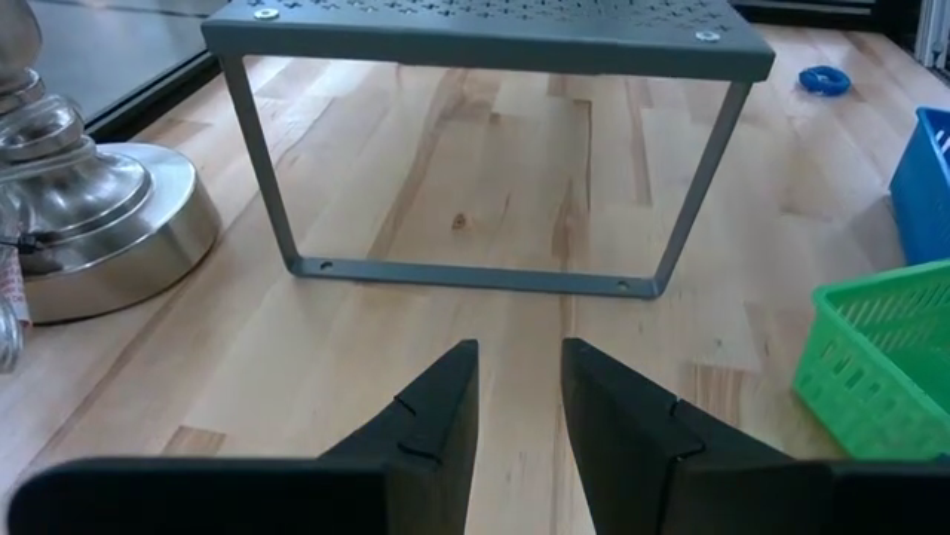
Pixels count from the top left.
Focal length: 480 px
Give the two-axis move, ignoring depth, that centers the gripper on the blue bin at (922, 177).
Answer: Shift it 26.6 cm to the right and 1.0 cm up.
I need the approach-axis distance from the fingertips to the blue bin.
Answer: That'd be 20.5 cm.
